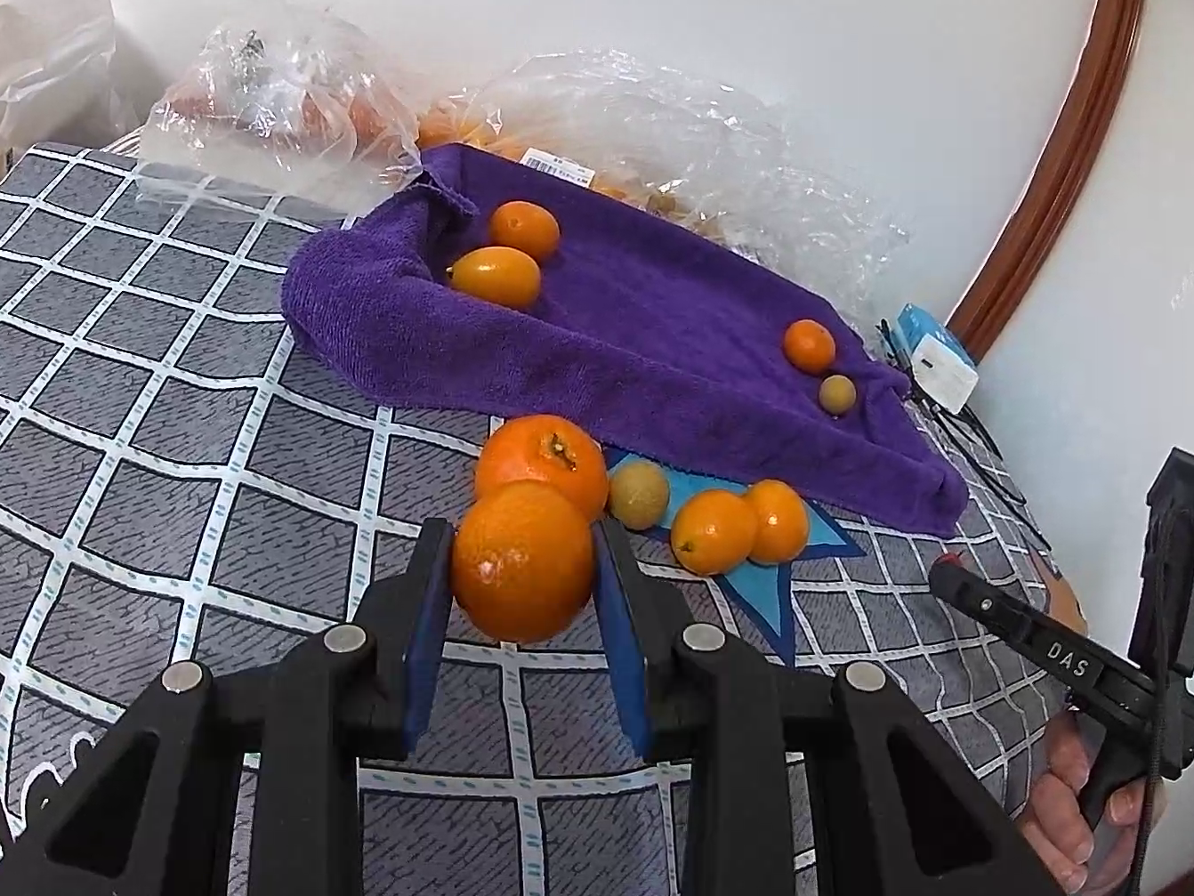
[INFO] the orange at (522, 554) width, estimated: 28 mm
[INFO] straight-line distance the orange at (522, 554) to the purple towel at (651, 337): 220 mm
